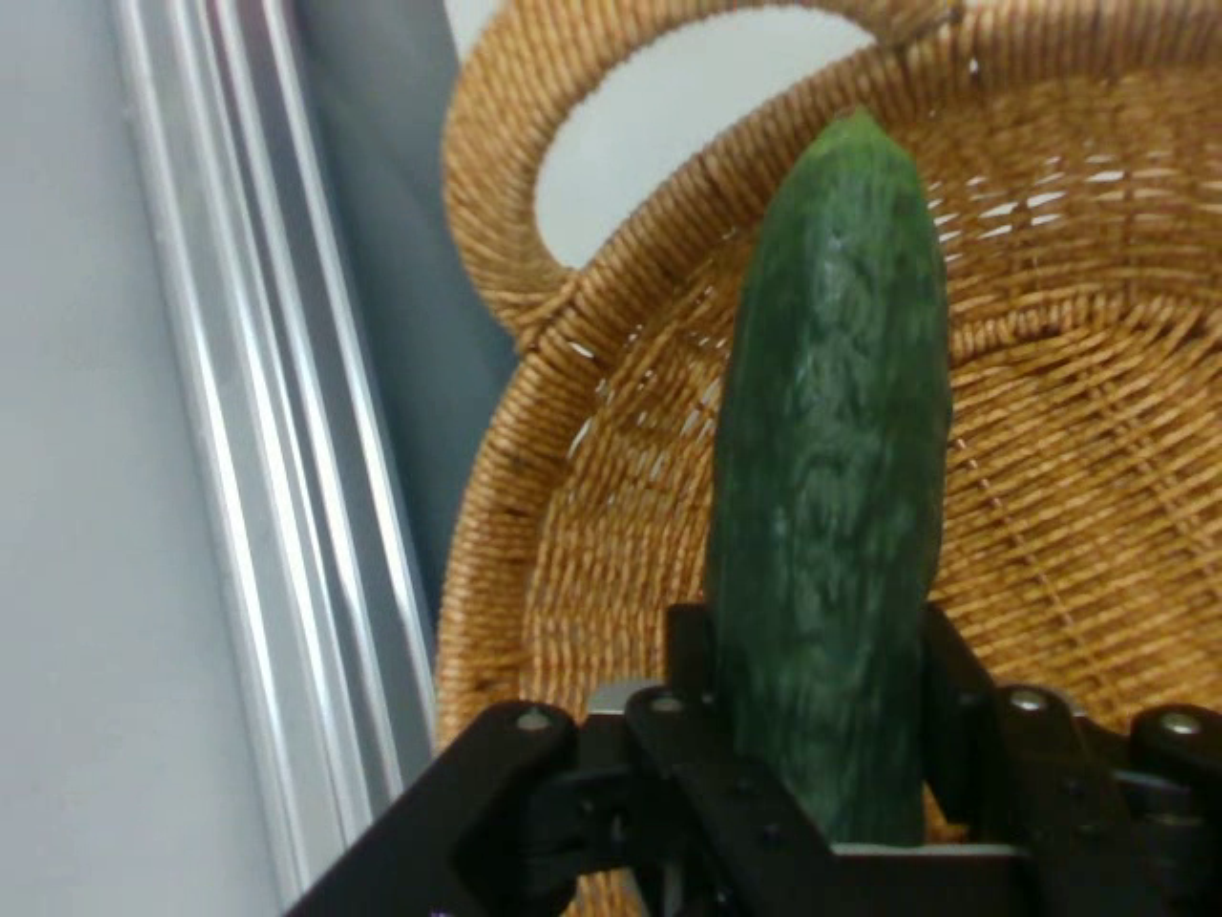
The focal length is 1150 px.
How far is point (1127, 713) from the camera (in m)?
0.25
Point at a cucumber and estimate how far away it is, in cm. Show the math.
Pixel: (833, 425)
Endpoints: (714, 468), (941, 482)
Apparent size = √((941 − 714)² + (482 − 468)²) = 227 px
Physical size ≈ 3.1 cm
Depth = focal length × physical size ÷ apparent size = 1150 × 3.1 ÷ 227 = 15.7 cm
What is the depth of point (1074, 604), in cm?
25.5
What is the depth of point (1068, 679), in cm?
25.6
